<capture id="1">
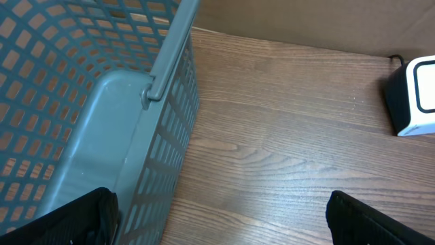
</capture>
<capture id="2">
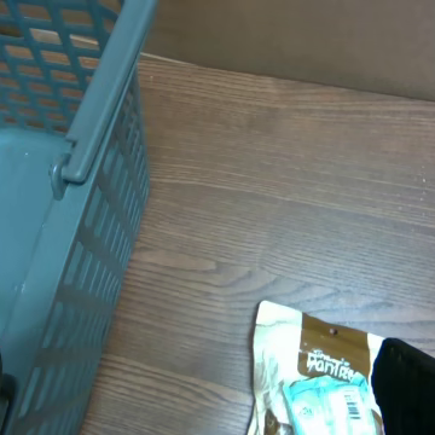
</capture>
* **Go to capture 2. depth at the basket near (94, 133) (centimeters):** 17
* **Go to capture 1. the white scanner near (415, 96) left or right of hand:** right
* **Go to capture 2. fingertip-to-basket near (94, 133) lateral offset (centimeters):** left: 4
